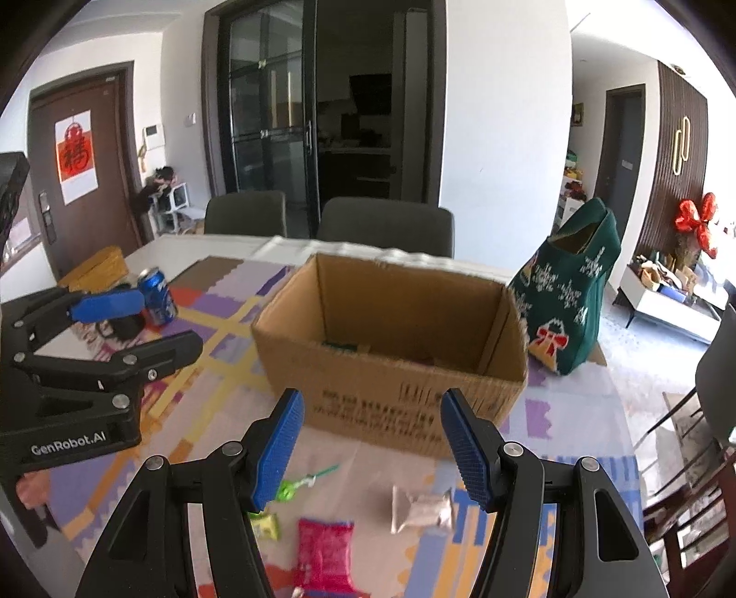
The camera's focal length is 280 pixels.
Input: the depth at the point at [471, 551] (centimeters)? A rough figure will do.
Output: 19 cm
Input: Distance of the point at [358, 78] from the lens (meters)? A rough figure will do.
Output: 2.54 m
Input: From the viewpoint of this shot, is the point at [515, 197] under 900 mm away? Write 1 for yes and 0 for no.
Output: 0
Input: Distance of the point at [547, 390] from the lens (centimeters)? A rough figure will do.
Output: 35 cm
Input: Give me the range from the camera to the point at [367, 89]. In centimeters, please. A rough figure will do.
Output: 261 cm
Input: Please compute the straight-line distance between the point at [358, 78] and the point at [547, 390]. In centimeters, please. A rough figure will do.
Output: 373 cm
